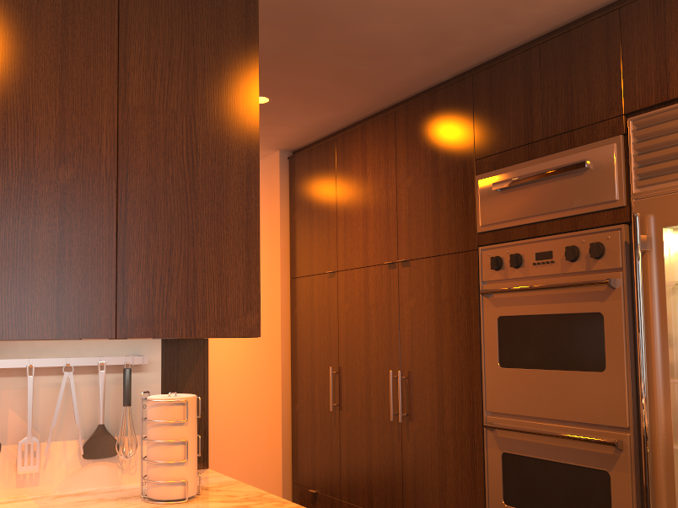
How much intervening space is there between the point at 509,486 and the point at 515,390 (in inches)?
15.8

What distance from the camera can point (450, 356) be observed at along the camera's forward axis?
3.45 meters

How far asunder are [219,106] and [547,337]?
1566 mm

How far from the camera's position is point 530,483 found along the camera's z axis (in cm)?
299

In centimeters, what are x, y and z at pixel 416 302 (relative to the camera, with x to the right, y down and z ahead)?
(38, 24, 369)

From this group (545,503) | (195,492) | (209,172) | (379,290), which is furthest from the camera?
(379,290)

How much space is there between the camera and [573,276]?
2859mm

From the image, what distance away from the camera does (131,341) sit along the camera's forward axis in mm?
2364

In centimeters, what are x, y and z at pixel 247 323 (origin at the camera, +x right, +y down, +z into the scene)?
(-28, 21, 225)

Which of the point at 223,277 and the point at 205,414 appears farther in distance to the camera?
the point at 205,414

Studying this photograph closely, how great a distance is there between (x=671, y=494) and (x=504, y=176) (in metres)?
1.39

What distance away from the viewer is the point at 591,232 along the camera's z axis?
9.25ft

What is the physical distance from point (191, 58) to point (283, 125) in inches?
82.7

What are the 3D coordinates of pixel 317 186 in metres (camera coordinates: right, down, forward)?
(-0.13, -0.41, 4.59)

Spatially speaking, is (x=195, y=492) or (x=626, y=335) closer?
(x=195, y=492)

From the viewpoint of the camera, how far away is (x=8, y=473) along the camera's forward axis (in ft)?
7.00

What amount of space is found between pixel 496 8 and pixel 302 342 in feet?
8.12

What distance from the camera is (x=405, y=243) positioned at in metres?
3.79

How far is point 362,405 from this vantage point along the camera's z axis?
4.06 metres

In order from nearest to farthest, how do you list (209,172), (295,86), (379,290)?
(209,172) < (295,86) < (379,290)

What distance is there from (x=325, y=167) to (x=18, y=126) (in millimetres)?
2665

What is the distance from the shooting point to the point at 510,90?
3207 mm

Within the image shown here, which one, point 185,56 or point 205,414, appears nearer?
point 185,56
